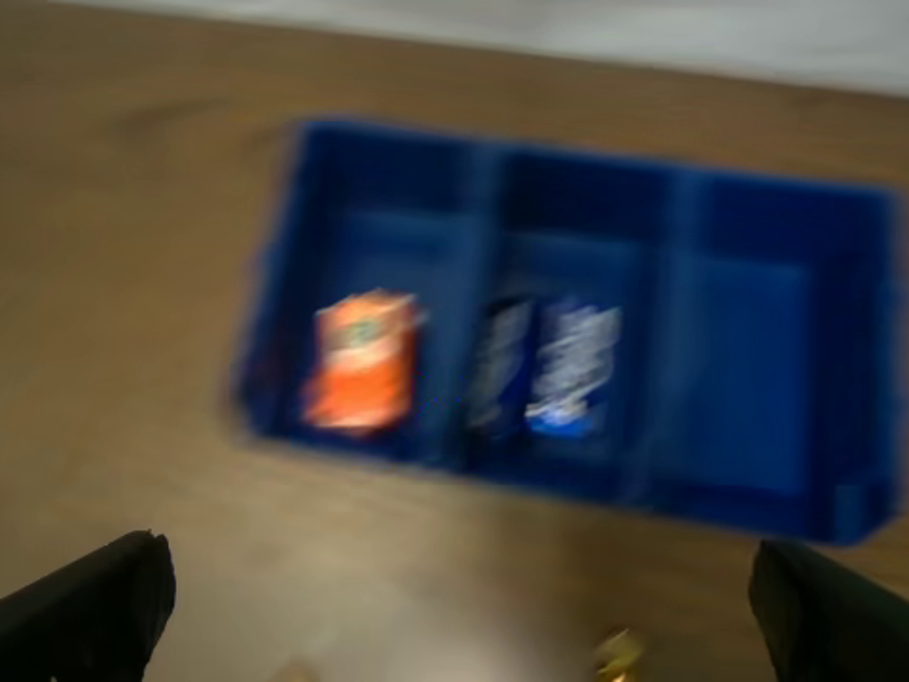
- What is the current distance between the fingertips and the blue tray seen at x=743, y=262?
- The fingertips are 323 mm from the blue tray.
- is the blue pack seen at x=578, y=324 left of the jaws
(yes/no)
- no
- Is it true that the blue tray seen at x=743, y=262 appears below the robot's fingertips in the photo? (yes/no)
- No.
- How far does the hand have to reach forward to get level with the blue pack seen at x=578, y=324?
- The blue pack seen at x=578, y=324: 228 mm.
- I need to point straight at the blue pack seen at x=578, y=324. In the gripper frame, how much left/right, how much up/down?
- To line the gripper up with the blue pack seen at x=578, y=324 in its own frame, it should move 55 mm to the right and 74 mm down.
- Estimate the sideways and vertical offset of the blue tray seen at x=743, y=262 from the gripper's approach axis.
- Move the gripper 158 mm to the right and 56 mm down.
